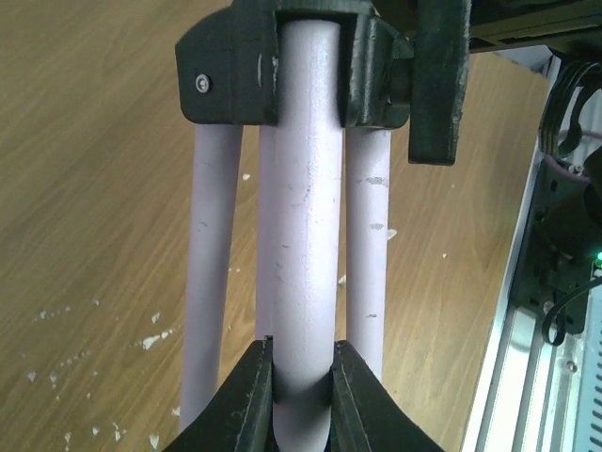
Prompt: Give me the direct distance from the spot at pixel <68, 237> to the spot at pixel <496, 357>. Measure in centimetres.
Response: 38.9 centimetres

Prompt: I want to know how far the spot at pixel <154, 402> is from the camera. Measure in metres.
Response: 0.274 metres

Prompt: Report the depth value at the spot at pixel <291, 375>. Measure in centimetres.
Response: 7.5 centimetres

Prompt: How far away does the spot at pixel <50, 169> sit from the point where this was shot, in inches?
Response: 13.2 inches

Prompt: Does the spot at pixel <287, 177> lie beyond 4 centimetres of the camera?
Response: yes

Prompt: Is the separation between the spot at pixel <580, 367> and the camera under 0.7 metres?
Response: yes

